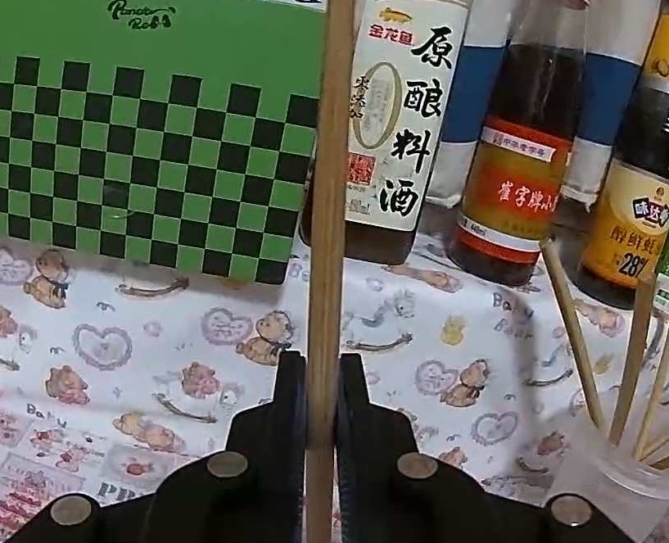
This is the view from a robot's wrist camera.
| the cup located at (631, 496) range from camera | 0.22 meters |
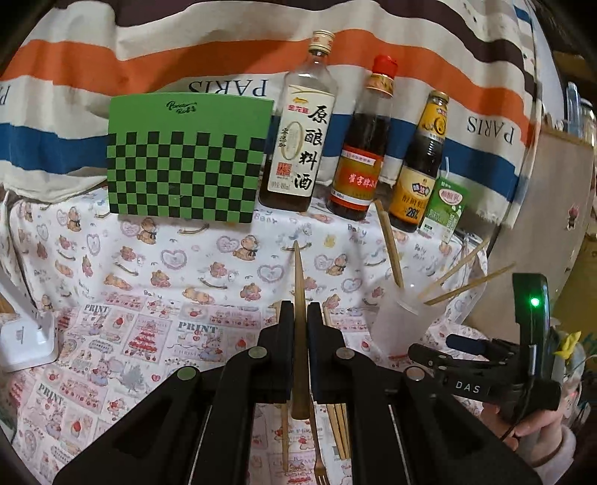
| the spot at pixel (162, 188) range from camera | 0.20 meters |
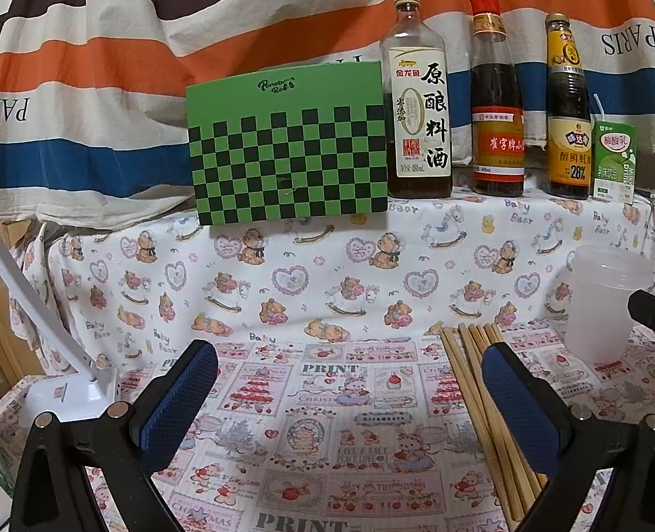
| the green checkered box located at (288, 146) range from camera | 0.24 meters |
